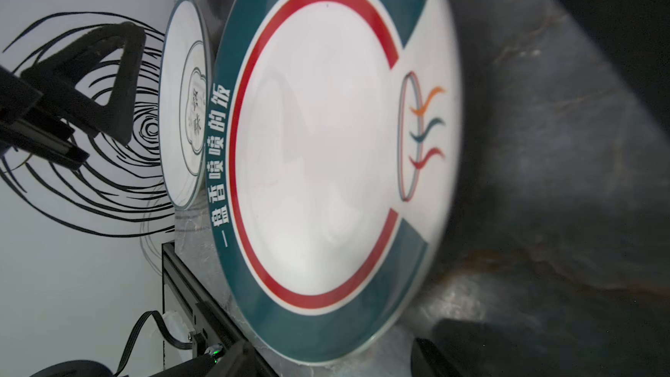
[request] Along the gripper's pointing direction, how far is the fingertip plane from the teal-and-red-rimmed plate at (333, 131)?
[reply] 2.6 inches
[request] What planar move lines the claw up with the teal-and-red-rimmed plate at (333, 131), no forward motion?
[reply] left: 0.0 inches / up: 2.5 inches
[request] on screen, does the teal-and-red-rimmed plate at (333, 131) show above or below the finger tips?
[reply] above
